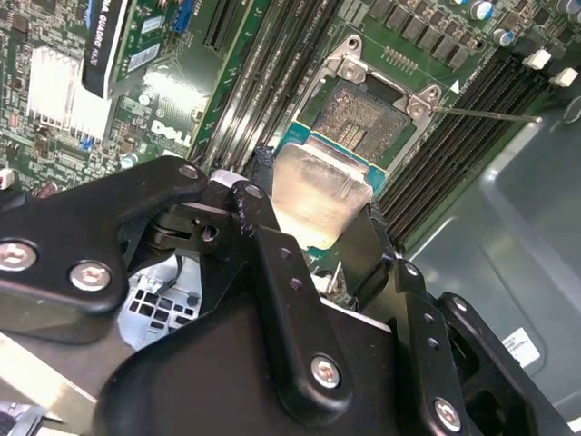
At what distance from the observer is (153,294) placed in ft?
1.036

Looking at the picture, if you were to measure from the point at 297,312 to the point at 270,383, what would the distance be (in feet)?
0.047

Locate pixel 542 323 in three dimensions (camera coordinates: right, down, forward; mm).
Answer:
(117, 50, 165)

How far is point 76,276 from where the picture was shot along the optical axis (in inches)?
2.32

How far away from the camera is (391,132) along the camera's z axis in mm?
220

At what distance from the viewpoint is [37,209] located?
0.067 meters

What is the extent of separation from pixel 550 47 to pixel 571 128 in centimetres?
4.5

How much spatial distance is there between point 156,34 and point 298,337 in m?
0.152

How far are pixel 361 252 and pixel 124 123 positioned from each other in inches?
6.66

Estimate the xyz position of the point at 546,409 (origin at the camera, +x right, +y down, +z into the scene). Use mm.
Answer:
(61, 46, 85)

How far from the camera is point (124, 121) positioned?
222mm

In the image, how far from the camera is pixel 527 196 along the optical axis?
202 millimetres

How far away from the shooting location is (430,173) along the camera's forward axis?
23.4 centimetres

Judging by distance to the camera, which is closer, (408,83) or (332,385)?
(332,385)

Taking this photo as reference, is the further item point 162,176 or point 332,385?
point 162,176

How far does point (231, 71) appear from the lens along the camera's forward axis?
0.607 ft

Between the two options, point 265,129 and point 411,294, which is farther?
point 265,129
